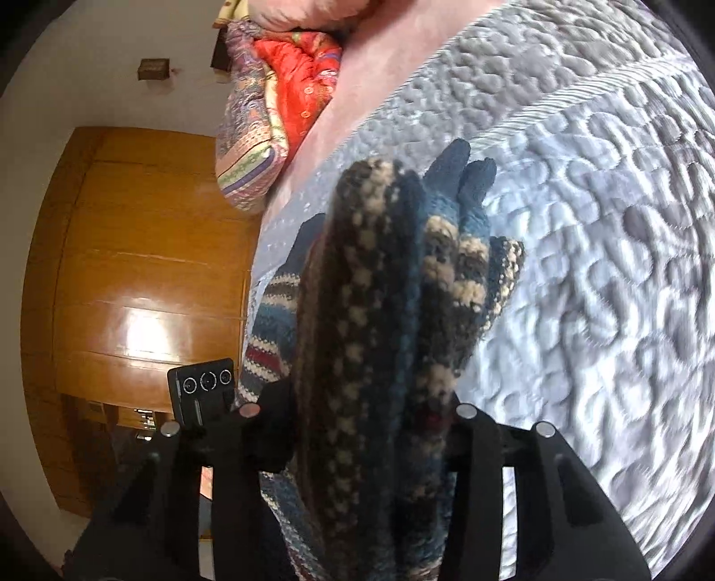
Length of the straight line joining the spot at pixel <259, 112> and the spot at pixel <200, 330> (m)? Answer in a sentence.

A string stretched from the spot at pixel <259, 112> to the spot at pixel <200, 330> would measure 1.60 meters.

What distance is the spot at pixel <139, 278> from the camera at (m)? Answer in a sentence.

From where the picture was taken, the spot at pixel <139, 278> is about 1.43 meters away.

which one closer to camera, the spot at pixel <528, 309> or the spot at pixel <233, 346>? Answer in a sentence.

Checking the spot at pixel <528, 309> against the spot at pixel <233, 346>, the one with less depth is the spot at pixel <528, 309>.

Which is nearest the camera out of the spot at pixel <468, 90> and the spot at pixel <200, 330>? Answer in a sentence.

For the spot at pixel <468, 90> versus the spot at pixel <200, 330>, closer to the camera is the spot at pixel <468, 90>.

